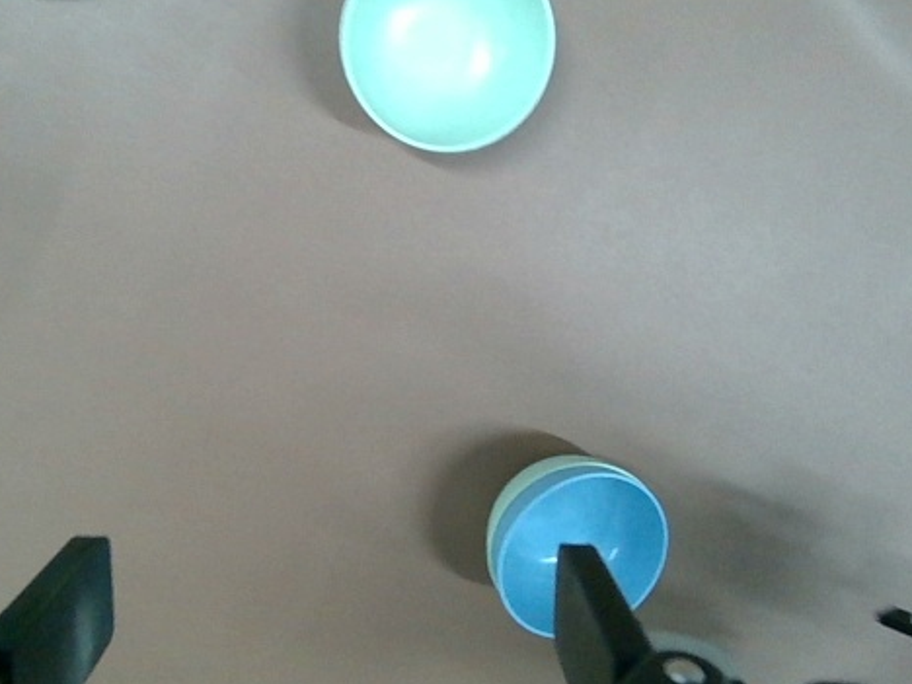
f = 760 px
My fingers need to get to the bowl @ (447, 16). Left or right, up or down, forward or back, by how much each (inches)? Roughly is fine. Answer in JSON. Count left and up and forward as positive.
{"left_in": -2, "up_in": 9, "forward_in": 14}
